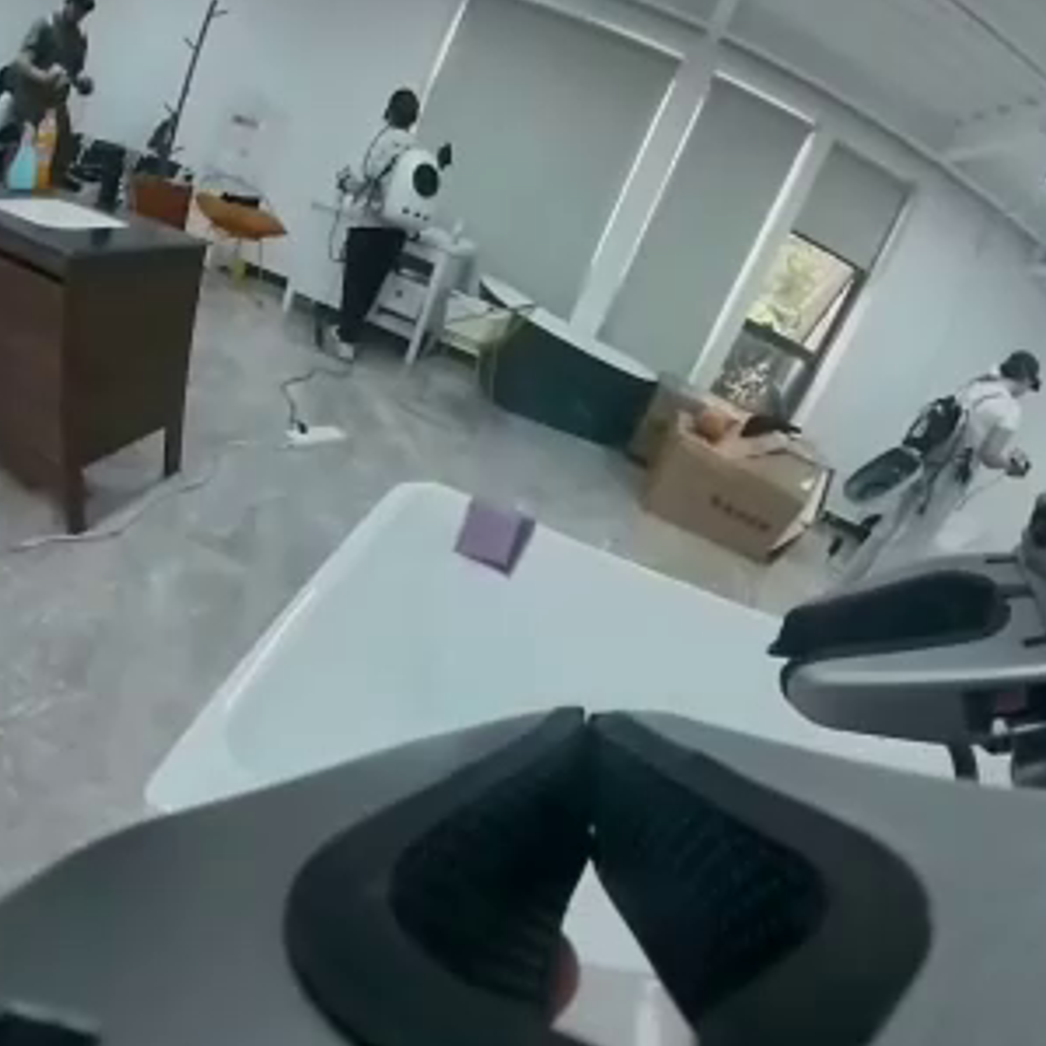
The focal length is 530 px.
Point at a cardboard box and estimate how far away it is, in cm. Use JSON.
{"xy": [743, 498], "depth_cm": 278.6}
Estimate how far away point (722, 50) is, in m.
3.202
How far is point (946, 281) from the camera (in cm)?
361.5
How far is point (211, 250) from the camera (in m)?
3.428
